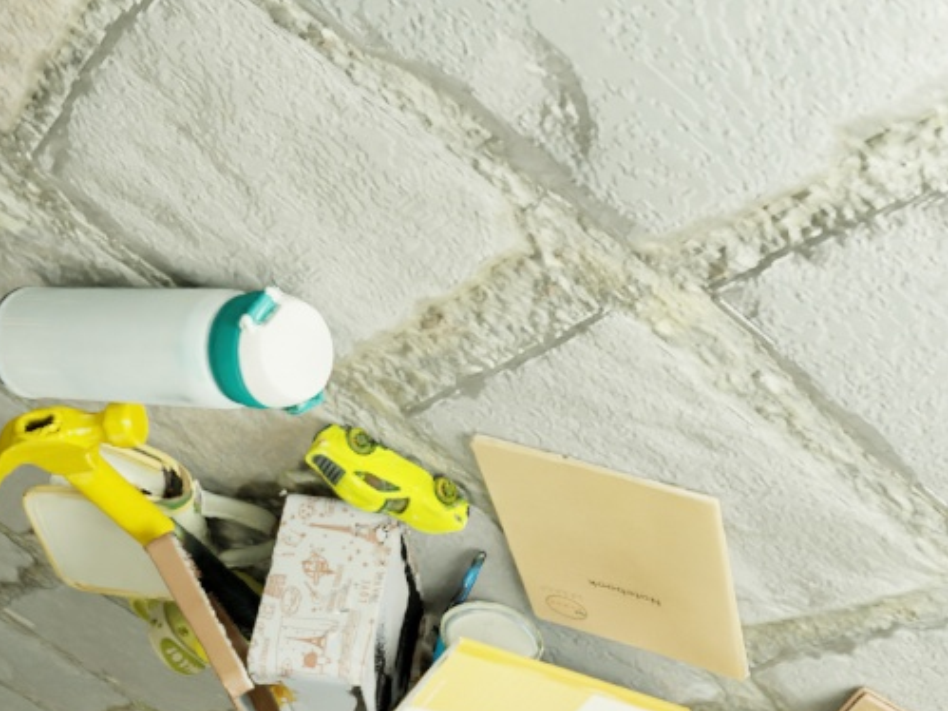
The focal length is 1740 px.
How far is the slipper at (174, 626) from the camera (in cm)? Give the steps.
Opposite edges: (134, 615), (260, 578)
Actual size parallel to the image plane ≈ 10.3 cm
Size in pixels = √((260 − 134)² + (615 − 578)²) = 131 px
Distance = focal length × actual size ÷ size in pixels = 1740 × 10.3 ÷ 131 = 136.8 cm
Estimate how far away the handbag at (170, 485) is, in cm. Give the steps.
Opposite edges: (26, 519), (275, 519)
Actual size parallel to the image plane ≈ 17.7 cm
Size in pixels = 275 − 26 = 249 px
Distance = focal length × actual size ÷ size in pixels = 1740 × 17.7 ÷ 249 = 123.7 cm
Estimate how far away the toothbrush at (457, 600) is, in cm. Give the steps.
Opposite edges: (485, 550), (433, 653)
Actual size parallel to the image plane ≈ 7.8 cm
Size in pixels = √((485 − 433)² + (653 − 550)²) = 115 px
Distance = focal length × actual size ÷ size in pixels = 1740 × 7.8 ÷ 115 = 118.0 cm
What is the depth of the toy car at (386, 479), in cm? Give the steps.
Opposite edges: (313, 440), (464, 526)
Actual size parallel to the image plane ≈ 10.5 cm
Size in pixels = √((464 − 313)² + (526 − 440)²) = 174 px
Distance = focal length × actual size ÷ size in pixels = 1740 × 10.5 ÷ 174 = 105.0 cm
